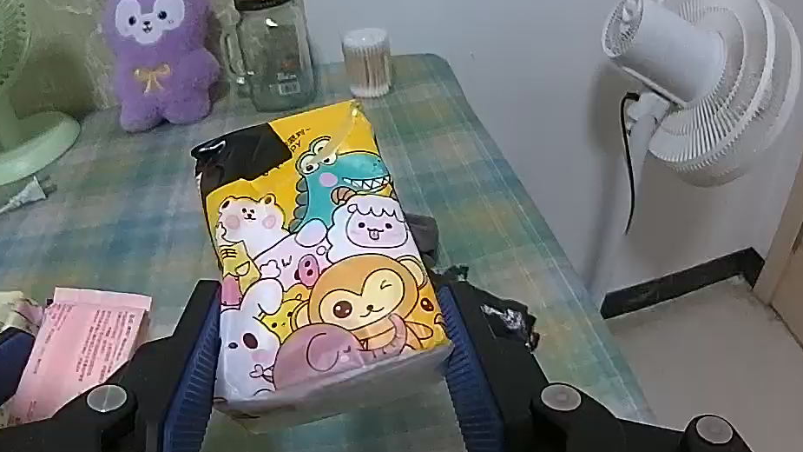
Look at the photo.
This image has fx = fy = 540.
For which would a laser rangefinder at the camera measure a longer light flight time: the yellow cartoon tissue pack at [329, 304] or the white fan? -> the white fan
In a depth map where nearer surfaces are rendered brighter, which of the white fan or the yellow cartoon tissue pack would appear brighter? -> the yellow cartoon tissue pack
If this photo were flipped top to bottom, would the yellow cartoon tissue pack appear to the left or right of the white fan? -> left
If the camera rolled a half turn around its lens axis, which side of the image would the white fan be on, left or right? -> left
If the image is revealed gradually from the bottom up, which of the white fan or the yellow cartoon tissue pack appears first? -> the yellow cartoon tissue pack
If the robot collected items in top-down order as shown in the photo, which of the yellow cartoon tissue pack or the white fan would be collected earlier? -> the white fan
